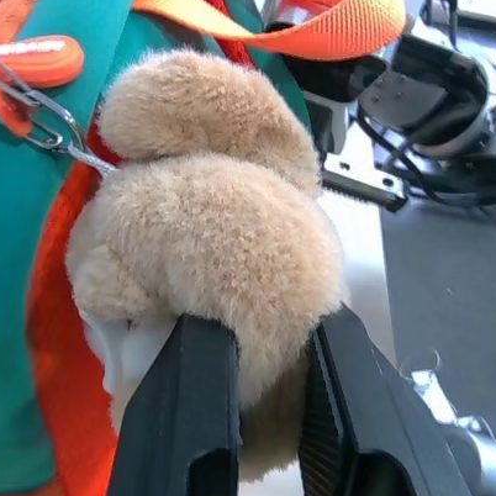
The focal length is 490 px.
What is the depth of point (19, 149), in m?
0.099
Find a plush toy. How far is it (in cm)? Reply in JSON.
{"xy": [209, 227], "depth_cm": 7.6}
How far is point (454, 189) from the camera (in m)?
0.342
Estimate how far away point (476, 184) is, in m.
0.328
